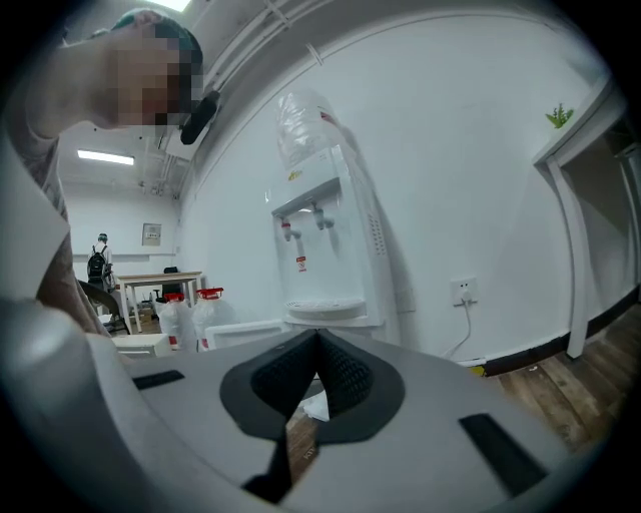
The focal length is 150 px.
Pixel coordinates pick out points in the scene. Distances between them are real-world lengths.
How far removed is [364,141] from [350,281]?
2.085ft

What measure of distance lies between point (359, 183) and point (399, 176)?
271 millimetres

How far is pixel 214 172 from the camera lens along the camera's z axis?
1617 mm

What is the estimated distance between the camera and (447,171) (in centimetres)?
41.4

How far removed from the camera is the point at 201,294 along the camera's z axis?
2.641 ft

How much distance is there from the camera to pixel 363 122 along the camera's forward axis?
58.4cm

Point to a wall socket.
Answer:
[460,290]

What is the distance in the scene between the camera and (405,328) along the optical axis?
1.617 ft

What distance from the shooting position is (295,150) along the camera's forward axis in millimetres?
481

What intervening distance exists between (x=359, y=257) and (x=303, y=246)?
17.7 centimetres

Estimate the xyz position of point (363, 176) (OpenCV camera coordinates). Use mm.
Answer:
(149, -267, 484)

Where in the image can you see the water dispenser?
(326, 251)

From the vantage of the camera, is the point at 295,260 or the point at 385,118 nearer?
the point at 295,260

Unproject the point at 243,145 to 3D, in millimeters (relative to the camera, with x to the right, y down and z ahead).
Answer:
(-750, -1061, 1214)

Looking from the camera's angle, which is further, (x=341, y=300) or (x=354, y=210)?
(x=341, y=300)

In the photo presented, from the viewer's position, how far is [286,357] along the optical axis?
72 mm

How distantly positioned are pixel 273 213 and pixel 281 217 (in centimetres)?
3.0

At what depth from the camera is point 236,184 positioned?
120.8 cm

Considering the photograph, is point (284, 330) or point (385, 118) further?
point (385, 118)
